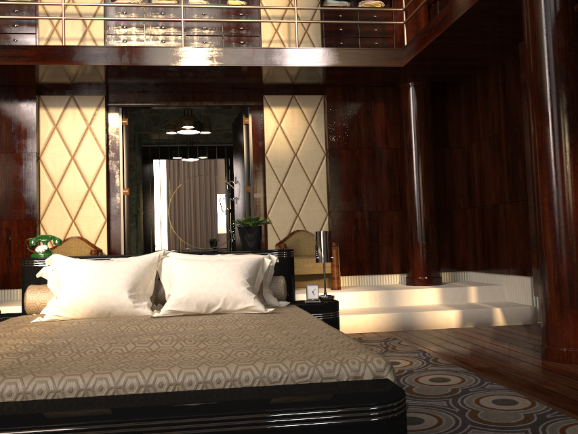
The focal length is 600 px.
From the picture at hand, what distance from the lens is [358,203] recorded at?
19.0 feet

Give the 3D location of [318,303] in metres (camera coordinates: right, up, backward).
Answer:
(0.16, -0.47, -3.28)

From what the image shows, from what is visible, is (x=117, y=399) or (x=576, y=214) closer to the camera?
(x=117, y=399)

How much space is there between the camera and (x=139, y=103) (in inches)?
225

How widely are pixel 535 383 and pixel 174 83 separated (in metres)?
3.96

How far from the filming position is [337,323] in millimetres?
3330

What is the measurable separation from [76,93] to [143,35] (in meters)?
0.85

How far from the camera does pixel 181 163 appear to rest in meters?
7.55

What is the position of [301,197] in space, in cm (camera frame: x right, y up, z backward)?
(12, 19, -581)

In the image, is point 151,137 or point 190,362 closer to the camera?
point 190,362

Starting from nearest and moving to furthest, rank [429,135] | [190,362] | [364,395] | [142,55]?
1. [364,395]
2. [190,362]
3. [142,55]
4. [429,135]

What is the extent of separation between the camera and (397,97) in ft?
19.4

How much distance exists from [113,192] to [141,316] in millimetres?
3265

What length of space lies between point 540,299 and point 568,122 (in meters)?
1.00

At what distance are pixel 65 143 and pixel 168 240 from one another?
2272 millimetres

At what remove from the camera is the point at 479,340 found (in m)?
4.13

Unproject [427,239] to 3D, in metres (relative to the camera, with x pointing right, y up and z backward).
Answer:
(1.26, -0.20, -5.49)

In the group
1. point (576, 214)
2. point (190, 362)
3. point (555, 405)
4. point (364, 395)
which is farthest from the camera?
point (576, 214)

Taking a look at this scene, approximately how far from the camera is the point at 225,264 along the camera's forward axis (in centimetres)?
279

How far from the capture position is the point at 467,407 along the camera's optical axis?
97.7 inches

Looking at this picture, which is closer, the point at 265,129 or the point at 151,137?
the point at 265,129

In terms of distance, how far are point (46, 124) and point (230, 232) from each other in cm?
281

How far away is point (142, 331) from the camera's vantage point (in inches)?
87.6
